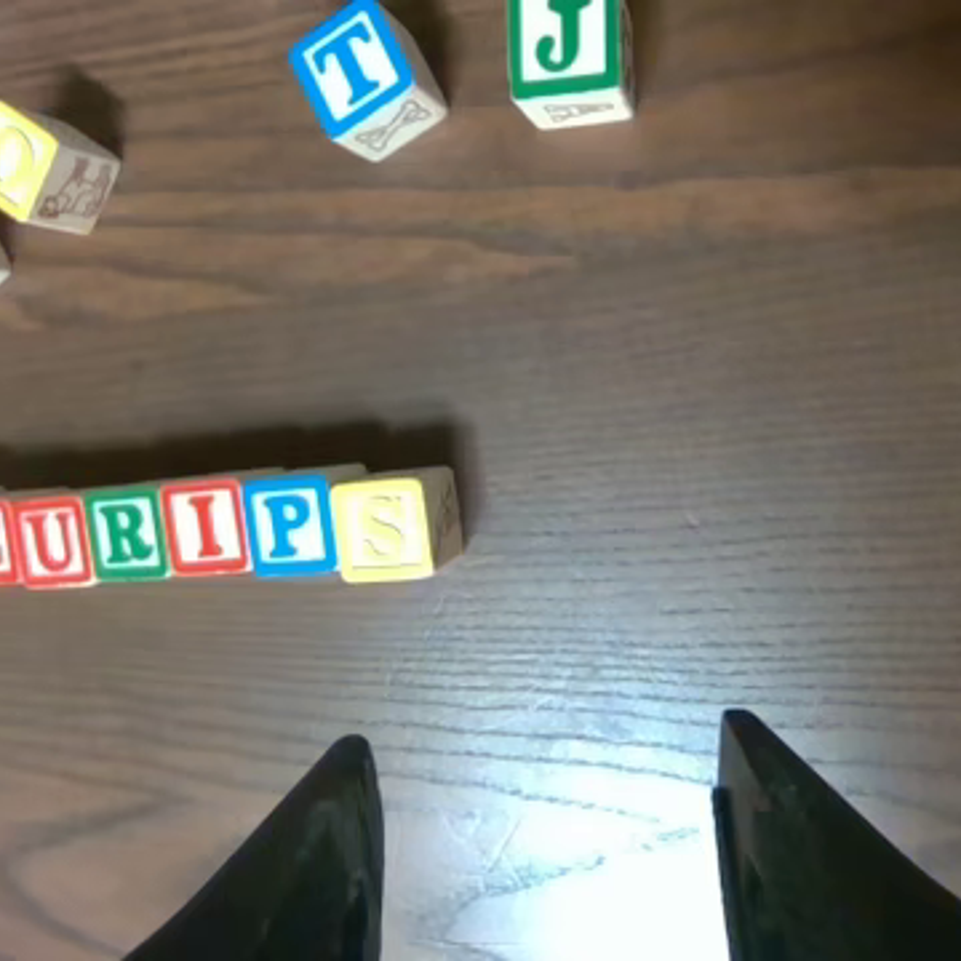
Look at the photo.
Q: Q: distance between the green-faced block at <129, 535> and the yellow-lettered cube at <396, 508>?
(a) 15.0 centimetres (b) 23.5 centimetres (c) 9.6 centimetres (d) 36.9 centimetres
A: c
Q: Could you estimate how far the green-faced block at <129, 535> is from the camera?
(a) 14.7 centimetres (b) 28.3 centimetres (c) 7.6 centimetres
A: b
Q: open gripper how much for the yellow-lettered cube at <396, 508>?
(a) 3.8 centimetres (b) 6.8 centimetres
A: a
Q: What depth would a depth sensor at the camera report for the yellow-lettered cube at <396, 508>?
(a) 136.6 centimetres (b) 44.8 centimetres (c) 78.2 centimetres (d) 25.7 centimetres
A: d
